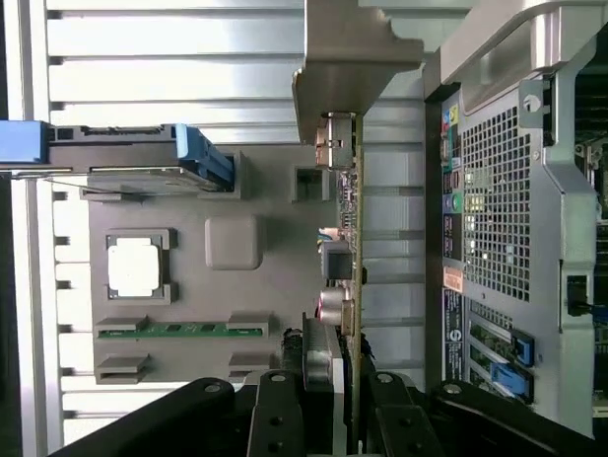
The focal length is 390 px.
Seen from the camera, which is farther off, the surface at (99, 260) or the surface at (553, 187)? surface at (99, 260)
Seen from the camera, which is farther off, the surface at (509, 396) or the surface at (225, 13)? surface at (225, 13)
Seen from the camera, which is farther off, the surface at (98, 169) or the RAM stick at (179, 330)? RAM stick at (179, 330)
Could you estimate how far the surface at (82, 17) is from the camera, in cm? 34.5
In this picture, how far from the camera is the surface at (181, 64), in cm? 34.6
